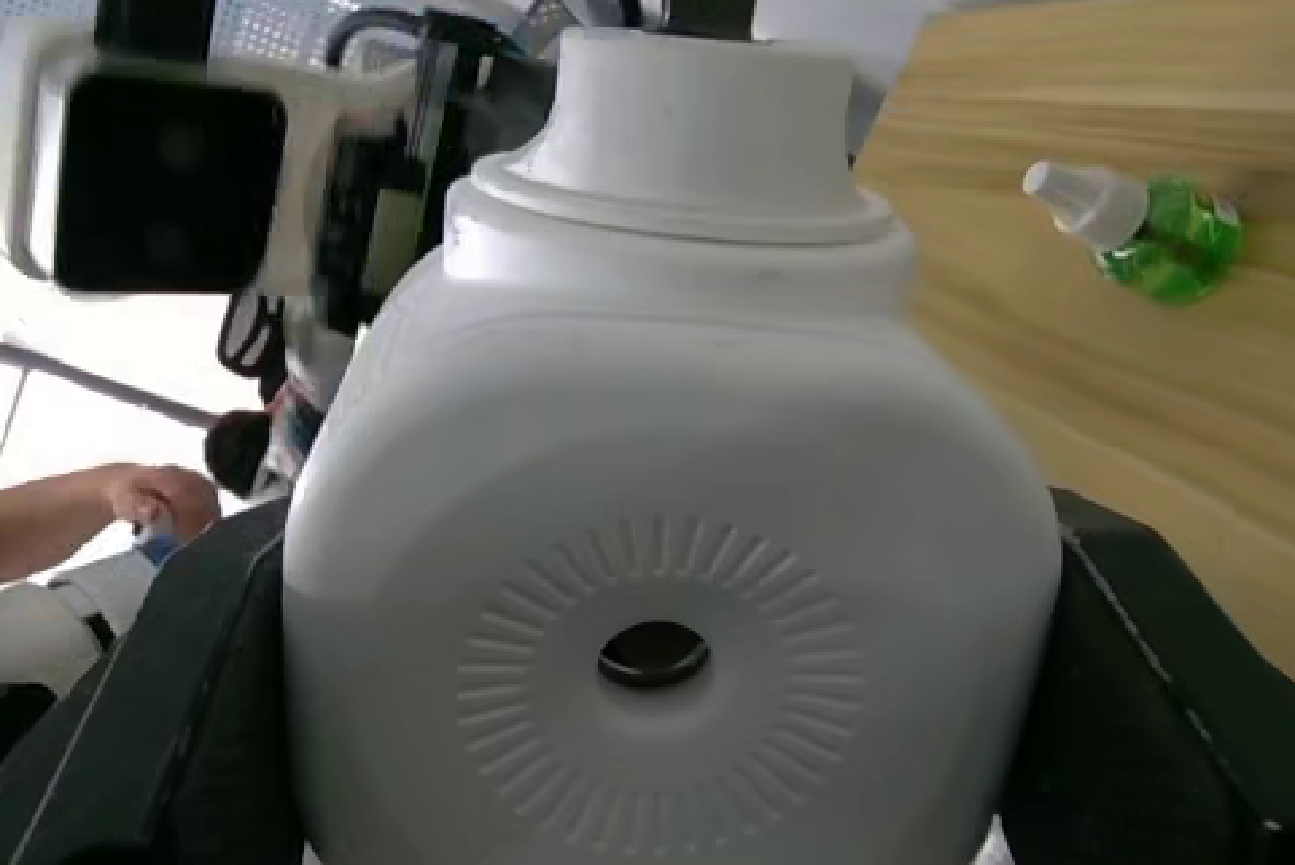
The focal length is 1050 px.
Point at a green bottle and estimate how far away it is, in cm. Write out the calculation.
Position in the image: (1164, 241)
Opposite edges: (1032, 169), (1229, 268)
Apparent span = sqrt((1229 - 1032)^2 + (268 - 169)^2) = 220 px
Real span ≈ 7.9 cm
Depth = focal length * real span / apparent span = 1050 * 7.9 / 220 = 37.7 cm
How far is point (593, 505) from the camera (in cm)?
7.0
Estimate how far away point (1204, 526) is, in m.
0.357
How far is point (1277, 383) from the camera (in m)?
0.348
